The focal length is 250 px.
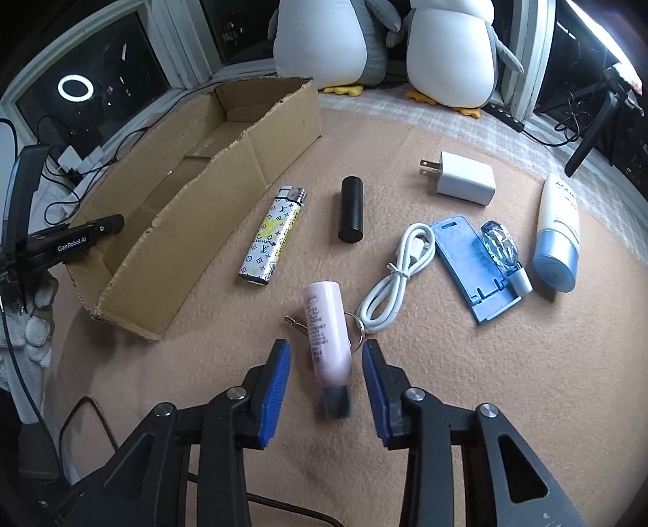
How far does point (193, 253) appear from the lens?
6.01 inches

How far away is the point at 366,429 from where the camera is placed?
11.8cm

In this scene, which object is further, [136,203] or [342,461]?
[136,203]

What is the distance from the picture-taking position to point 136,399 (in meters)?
0.136

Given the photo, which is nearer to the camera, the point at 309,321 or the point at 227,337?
the point at 309,321

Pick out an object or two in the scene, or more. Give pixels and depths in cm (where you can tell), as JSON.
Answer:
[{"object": "black cylinder", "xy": [351, 209], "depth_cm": 16.3}, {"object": "white charger", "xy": [466, 183], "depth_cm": 15.8}, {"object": "blue stand", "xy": [466, 276], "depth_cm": 14.3}, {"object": "coiled white cable", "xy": [395, 276]}, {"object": "white-blue tube", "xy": [557, 235]}, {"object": "key ring", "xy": [359, 335]}]

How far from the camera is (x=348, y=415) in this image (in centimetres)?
11.3

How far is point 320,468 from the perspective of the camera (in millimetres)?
111

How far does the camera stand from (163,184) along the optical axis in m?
0.235

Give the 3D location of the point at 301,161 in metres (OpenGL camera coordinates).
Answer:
(-0.023, 0.112, -0.214)

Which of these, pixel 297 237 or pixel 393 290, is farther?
pixel 297 237

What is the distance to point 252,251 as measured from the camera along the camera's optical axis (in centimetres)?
16.3

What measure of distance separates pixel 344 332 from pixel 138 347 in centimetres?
16.5

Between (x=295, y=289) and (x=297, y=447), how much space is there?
0.320ft

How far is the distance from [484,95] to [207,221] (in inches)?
13.61

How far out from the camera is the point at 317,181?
0.199m

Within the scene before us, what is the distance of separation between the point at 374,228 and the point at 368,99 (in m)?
0.227

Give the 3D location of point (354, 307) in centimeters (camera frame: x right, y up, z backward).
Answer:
(1.8, -1.6, -14.9)
